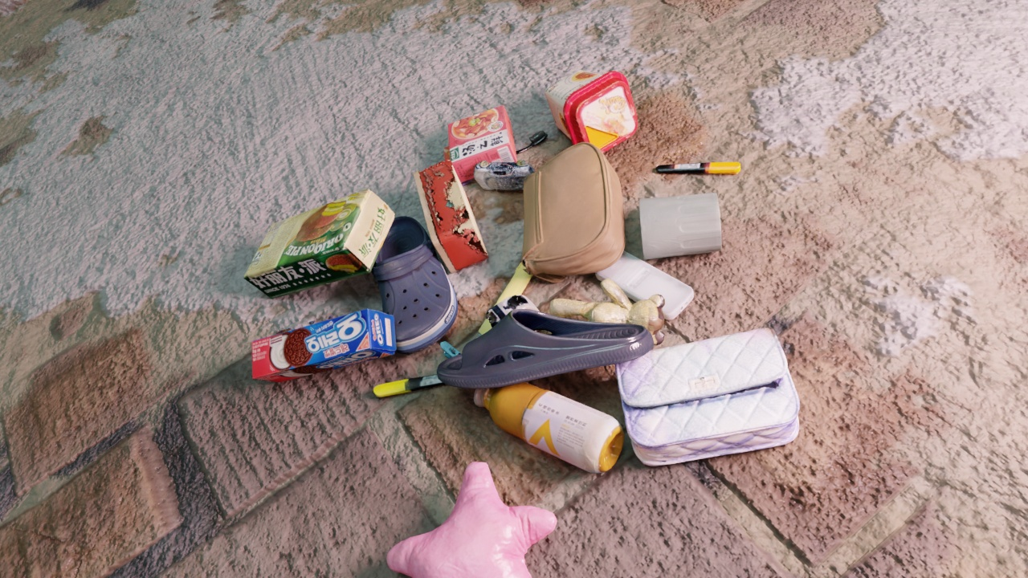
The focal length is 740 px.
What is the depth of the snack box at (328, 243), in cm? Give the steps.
Edge pixels: (244, 275), (394, 220)
Actual span across the line of sight ≈ 24.0 cm
Span in the image = √((394 - 244)² + (275 - 220)²) = 160 px
Depth = focal length × actual span / span in the image = 740 × 24.0 / 160 = 111.0 cm
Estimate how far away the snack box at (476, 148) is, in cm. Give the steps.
Edge pixels: (445, 157), (513, 133)
Actual span across the line of sight ≈ 11.9 cm
Span in the image = √((513 - 445)² + (157 - 133)²) = 72 px
Depth = focal length × actual span / span in the image = 740 × 11.9 / 72 = 122.3 cm
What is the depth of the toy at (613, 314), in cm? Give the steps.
Edge pixels: (549, 302), (663, 334)
Actual span across the line of sight ≈ 15.2 cm
Span in the image = √((663 - 549)² + (334 - 302)²) = 118 px
Depth = focal length × actual span / span in the image = 740 × 15.2 / 118 = 95.3 cm
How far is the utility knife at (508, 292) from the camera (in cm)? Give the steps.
Edge pixels: (523, 263), (480, 334)
Actual span across the line of sight ≈ 11.7 cm
Span in the image = √((523 - 480)² + (334 - 263)²) = 83 px
Depth = focal length × actual span / span in the image = 740 × 11.7 / 83 = 104.3 cm
